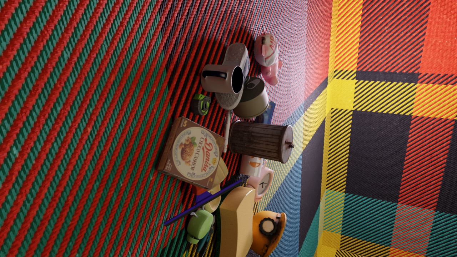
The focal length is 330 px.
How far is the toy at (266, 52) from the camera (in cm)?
125.4
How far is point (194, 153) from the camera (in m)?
0.814
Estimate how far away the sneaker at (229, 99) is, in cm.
102.3
